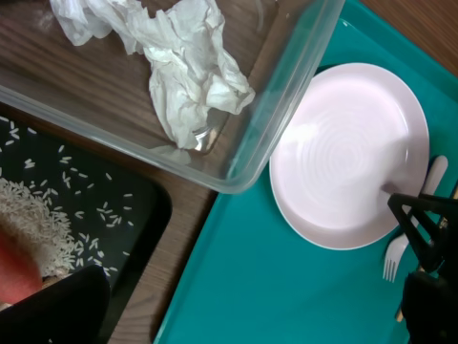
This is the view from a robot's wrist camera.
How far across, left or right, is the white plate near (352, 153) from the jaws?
Right: 4.0 inches

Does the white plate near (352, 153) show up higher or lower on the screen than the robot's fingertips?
Higher

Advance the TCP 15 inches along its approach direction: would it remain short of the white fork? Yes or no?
No

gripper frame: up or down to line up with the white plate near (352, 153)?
Down

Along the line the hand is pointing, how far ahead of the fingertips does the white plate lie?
9.2 inches

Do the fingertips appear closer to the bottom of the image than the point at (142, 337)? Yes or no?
No

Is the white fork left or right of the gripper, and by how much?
Right: 6.6 inches

